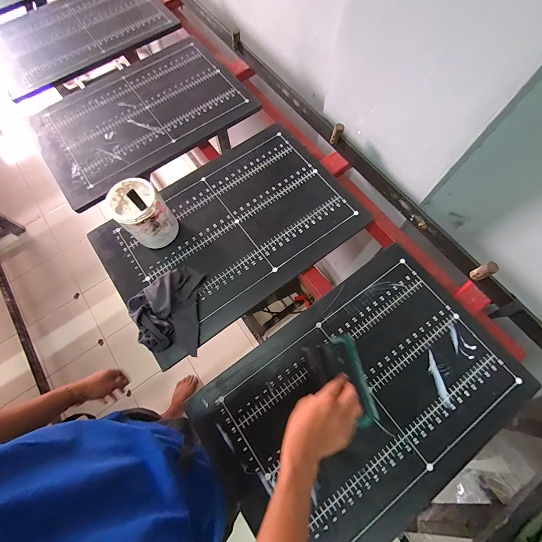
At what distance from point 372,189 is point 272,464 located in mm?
777

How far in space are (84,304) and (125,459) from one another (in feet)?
4.952

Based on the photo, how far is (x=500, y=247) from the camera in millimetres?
663

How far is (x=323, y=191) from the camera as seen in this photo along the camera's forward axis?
0.709 m

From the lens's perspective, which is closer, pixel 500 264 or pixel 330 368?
pixel 330 368

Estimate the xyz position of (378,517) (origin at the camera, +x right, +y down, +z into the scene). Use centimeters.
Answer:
(18.9, 43.4, 48.2)

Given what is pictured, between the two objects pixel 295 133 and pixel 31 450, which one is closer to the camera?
pixel 31 450

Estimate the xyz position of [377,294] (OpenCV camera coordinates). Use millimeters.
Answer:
(239, 53, 617)

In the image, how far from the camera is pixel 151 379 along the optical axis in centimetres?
143.6

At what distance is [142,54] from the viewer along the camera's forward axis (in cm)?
100.3

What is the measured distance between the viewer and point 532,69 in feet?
1.231

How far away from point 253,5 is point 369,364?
1.408 meters

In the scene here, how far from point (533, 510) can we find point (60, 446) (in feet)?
2.472

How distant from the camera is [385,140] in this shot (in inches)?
26.47

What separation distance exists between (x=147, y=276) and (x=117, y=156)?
40.1cm

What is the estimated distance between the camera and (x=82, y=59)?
954 mm

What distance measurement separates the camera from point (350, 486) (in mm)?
499

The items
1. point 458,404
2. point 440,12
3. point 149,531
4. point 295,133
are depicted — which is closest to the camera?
point 149,531

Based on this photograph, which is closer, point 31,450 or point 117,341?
point 31,450

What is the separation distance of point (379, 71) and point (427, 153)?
0.694 ft

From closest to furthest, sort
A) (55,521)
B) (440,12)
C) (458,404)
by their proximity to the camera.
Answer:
(55,521)
(440,12)
(458,404)

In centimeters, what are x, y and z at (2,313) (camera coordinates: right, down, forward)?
(-164.7, 26.4, 168.1)

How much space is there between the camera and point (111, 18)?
1.032 metres
